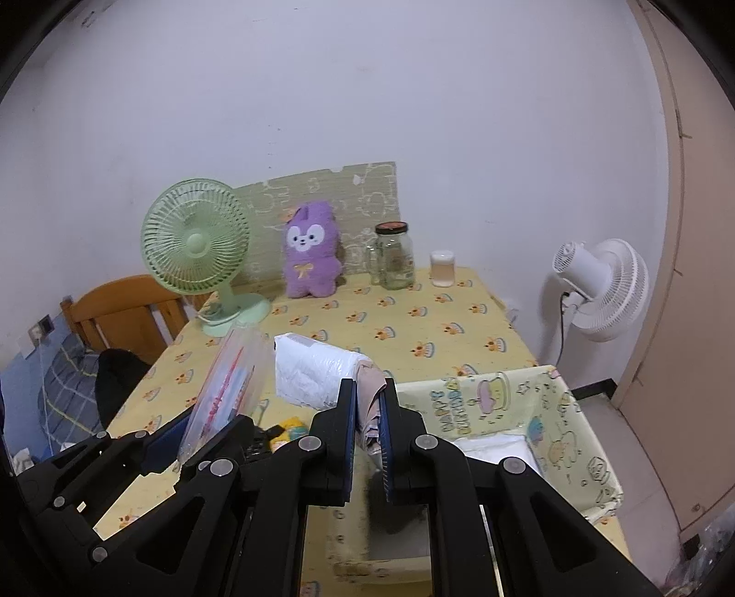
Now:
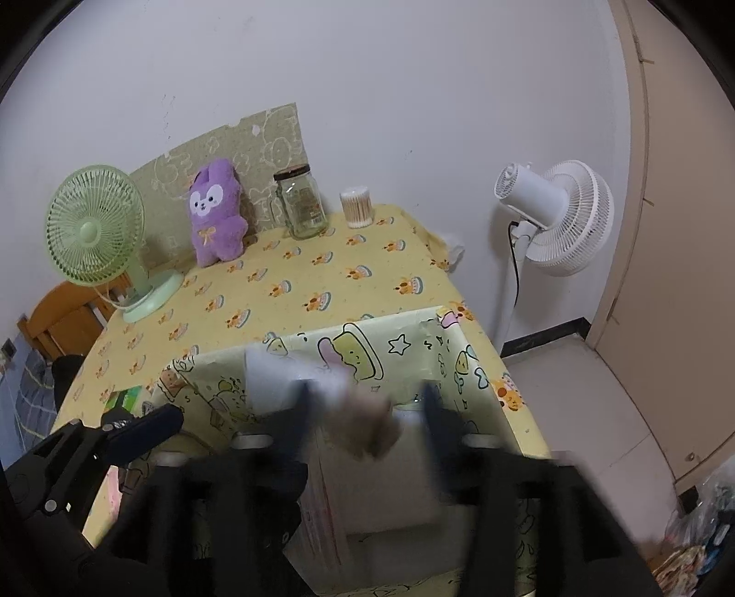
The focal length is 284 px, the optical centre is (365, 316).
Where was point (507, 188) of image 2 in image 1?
[564, 263]
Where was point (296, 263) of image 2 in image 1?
[393, 312]
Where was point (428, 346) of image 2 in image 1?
[537, 389]
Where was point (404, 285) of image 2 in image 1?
[491, 344]
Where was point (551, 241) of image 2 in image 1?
[594, 311]
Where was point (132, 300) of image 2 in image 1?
[218, 315]
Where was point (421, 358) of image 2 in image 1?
[530, 398]
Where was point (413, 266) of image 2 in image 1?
[496, 328]
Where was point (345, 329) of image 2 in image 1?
[498, 376]
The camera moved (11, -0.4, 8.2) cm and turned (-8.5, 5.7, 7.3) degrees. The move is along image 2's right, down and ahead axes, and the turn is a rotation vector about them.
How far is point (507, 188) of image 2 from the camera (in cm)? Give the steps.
Match in image 1: (564, 263)
Lens distortion: too large to triangulate
Estimated depth ~ 48.9 cm
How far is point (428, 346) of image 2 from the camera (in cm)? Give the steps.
Match in image 1: (537, 389)
Lens distortion: too large to triangulate
Estimated depth ~ 17.5 cm
